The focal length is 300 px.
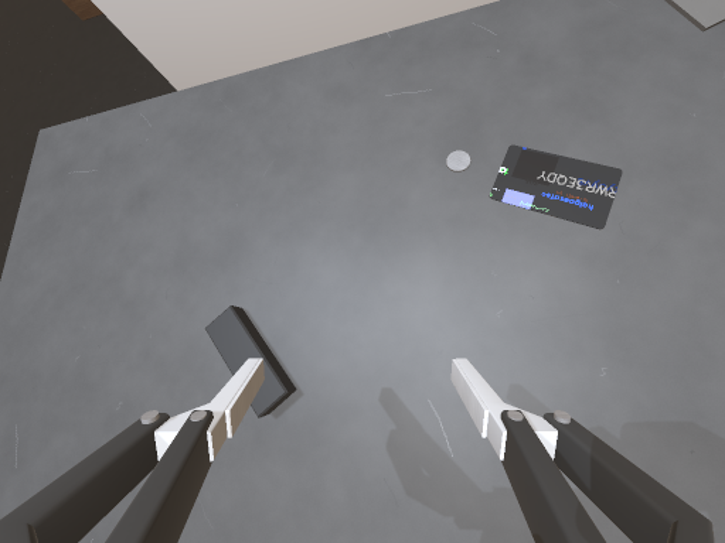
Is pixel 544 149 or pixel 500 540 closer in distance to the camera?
pixel 500 540

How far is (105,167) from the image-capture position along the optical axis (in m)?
0.359

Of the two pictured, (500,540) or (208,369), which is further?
(208,369)

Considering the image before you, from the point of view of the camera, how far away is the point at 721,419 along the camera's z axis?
0.185 meters

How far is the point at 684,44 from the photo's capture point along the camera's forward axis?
0.821 ft

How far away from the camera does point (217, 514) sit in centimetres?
23.2

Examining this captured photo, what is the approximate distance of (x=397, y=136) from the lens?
28.6 cm

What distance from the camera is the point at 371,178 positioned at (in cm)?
27.9

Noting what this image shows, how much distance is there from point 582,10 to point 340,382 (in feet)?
1.316

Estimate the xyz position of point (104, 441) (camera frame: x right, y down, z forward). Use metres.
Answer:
(-0.231, 0.152, 0.267)

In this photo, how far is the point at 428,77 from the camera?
296 millimetres

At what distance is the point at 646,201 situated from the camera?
22.5 cm

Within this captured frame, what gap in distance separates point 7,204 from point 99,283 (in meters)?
2.186

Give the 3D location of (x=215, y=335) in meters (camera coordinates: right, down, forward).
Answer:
(-0.122, 0.054, 0.250)

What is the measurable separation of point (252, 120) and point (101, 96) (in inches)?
84.37

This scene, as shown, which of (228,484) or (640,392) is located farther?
(228,484)

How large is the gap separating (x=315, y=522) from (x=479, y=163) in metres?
0.311
